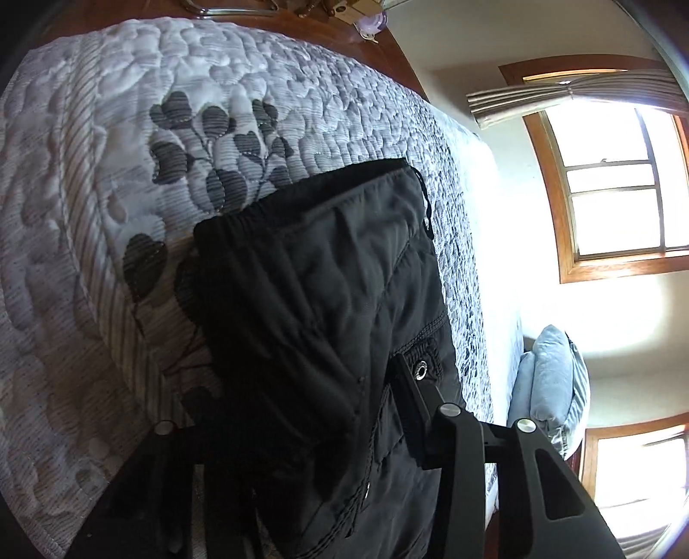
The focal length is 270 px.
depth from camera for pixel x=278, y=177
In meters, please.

approx. 0.135 meters

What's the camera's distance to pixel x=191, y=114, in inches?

approx. 3.5 inches

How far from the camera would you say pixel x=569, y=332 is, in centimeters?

approx. 162.3 centimeters

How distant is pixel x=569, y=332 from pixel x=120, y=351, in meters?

approx. 2.543 meters

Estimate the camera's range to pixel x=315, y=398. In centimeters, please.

approx. 7.9 centimeters

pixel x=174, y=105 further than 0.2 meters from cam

no

